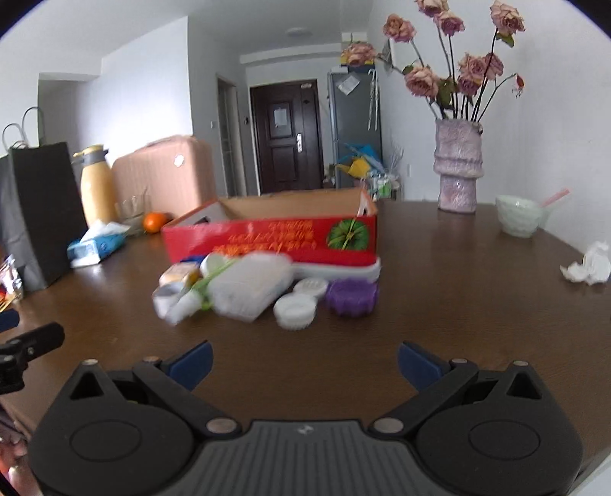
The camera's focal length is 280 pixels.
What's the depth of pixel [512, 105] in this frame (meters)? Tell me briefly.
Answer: From the lens, pixel [512, 105] is about 0.527 meters away.
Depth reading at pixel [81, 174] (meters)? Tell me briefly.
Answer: Along the camera's viewing axis, pixel [81, 174] is 0.678 meters out.
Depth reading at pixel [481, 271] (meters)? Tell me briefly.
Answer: The distance from the camera to pixel [481, 271] is 0.345 meters.
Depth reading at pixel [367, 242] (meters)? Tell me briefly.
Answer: Pixel [367, 242] is at a depth of 0.381 meters.
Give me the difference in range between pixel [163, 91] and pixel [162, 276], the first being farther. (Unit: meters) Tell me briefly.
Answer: The extra depth of pixel [163, 91] over pixel [162, 276] is 1.966 meters.
